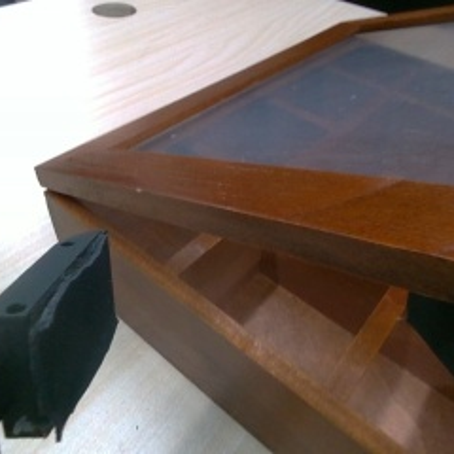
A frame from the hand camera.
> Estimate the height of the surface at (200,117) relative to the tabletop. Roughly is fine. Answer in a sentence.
The surface at (200,117) is 2 in above the tabletop.
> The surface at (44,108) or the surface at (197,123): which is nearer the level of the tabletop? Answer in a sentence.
Of the surface at (44,108) and the surface at (197,123), the surface at (44,108) is lower.
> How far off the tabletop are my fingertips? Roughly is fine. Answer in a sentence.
To bring its tips level with the tabletop, the hand must descend 3 in.
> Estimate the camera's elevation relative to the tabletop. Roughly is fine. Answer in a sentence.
The lens's height over the tabletop is 7 in.
